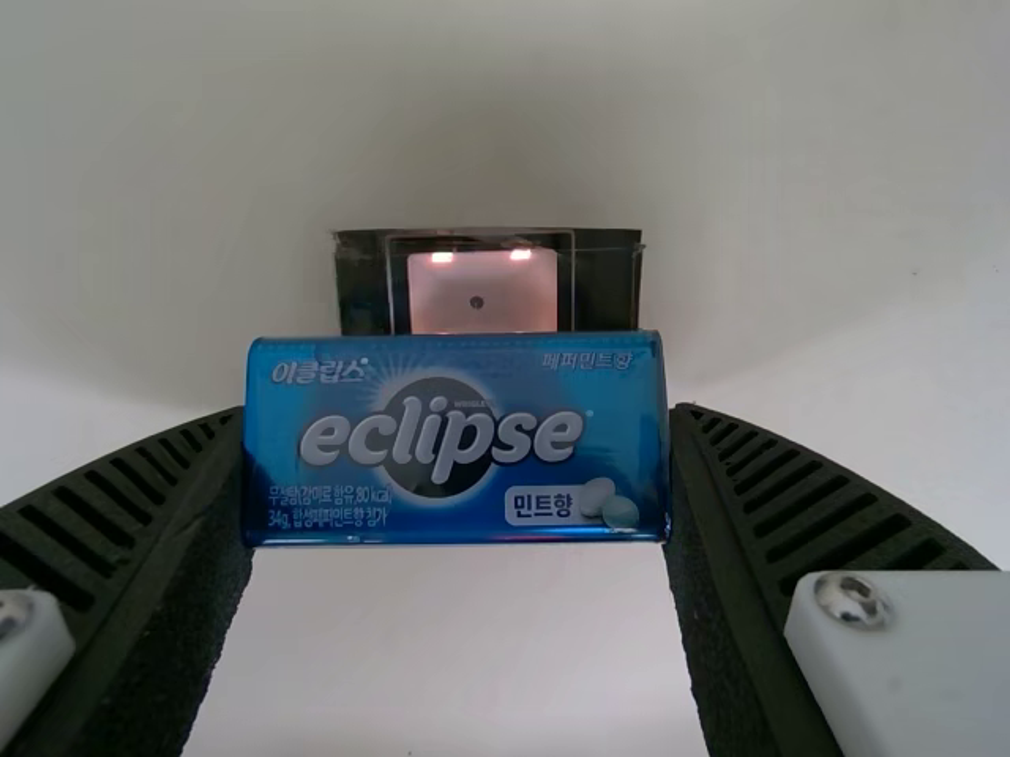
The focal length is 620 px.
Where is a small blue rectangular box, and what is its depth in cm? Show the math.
Pixel: (490, 437)
Edge pixels: (244, 442), (667, 435)
Span in pixels = √((667 - 244)² + (442 - 435)²) = 423 px
Real span ≈ 7.3 cm
Distance from the camera = focal length · real span / span in pixels = 620 · 7.3 / 423 = 10.7 cm
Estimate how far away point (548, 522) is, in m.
0.103
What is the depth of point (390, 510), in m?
0.103
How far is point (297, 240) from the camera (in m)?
0.133
